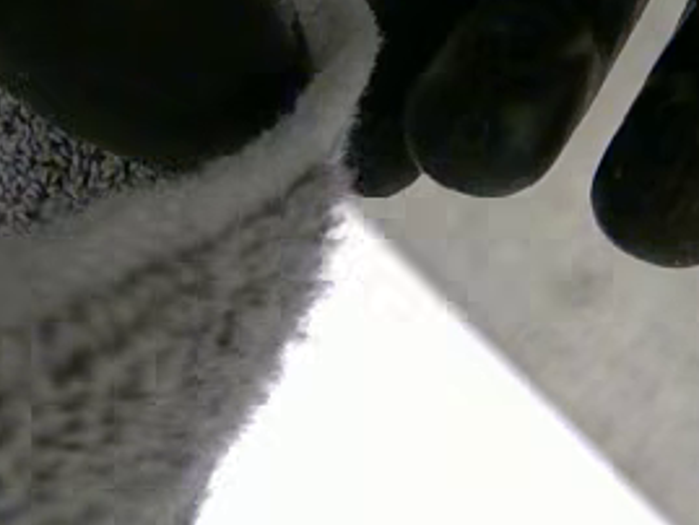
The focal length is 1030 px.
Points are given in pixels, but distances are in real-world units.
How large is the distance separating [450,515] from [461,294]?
0.731ft

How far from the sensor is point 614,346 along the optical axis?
639 mm

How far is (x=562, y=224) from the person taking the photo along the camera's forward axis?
2.134 ft

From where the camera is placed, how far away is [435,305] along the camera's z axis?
0.652 m

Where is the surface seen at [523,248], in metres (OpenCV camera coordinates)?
(0.113, -0.009, 0.666)

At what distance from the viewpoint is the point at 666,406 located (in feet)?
2.052

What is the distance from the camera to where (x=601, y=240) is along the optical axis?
2.092ft

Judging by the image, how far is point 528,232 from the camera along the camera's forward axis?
66.3cm

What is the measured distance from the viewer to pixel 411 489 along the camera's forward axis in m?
0.492

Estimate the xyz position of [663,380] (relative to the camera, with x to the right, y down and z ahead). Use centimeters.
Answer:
(19.2, 7.2, 62.4)

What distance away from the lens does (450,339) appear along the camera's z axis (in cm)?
62.6

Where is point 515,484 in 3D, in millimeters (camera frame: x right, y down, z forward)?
(89, 119, 546)

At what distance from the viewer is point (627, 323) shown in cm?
63.4

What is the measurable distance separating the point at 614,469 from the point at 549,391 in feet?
0.221
